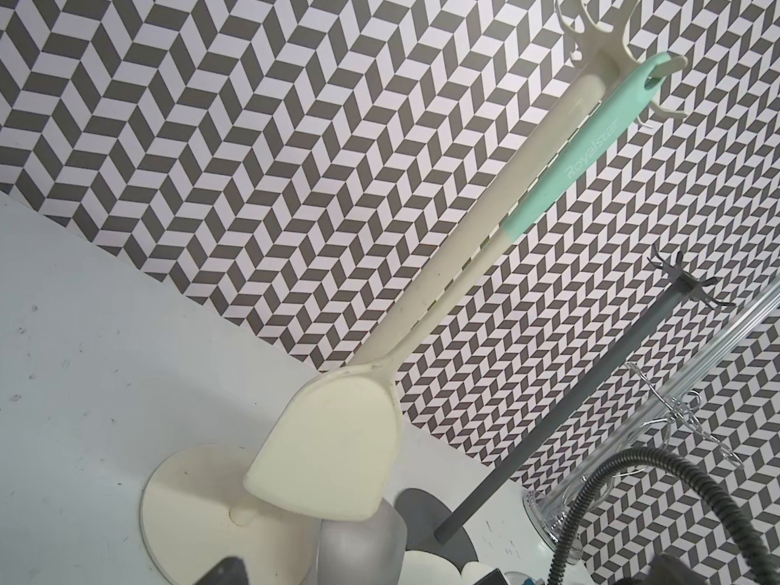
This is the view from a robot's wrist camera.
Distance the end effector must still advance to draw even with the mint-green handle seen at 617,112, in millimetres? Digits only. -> 182
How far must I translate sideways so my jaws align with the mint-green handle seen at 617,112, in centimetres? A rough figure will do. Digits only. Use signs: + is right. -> 10
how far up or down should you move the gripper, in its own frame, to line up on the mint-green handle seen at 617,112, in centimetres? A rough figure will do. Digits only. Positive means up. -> 9
